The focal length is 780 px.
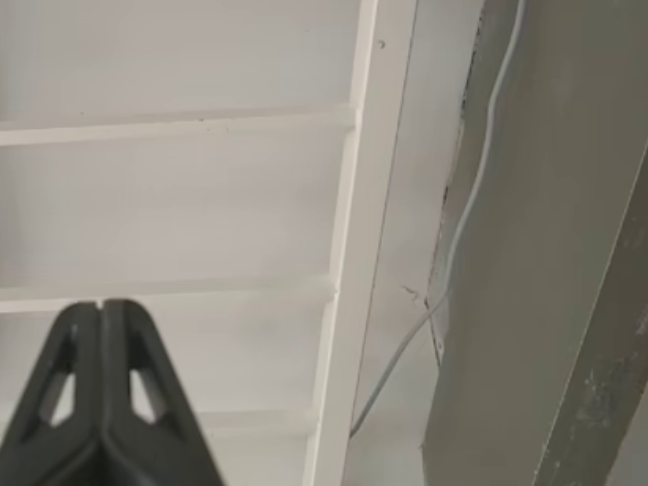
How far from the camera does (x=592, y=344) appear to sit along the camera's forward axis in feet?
2.566

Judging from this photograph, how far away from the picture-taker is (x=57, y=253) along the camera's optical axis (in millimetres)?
1023

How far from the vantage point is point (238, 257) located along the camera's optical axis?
1.091 meters

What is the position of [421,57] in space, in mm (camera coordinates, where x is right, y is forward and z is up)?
(110, 1011, 221)

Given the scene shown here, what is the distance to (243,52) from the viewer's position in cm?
96.2

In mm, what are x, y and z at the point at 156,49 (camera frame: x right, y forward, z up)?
(-197, 932, 235)

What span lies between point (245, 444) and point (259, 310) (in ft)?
0.614

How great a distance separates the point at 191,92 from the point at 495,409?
1.656 feet

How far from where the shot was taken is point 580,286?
77.9 centimetres

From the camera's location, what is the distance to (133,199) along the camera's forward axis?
39.85 inches

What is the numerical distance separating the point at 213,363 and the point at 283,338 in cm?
10.6

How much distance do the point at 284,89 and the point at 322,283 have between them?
274mm

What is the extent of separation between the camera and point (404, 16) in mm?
722

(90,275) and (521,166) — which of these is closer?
(521,166)

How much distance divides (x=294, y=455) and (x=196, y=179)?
0.401 m

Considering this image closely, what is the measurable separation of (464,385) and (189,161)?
43.1 centimetres

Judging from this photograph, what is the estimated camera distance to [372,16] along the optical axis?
2.368 feet

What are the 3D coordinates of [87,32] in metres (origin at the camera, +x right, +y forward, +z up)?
(-0.274, 0.898, 0.254)

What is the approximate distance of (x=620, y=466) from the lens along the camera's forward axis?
0.856 m
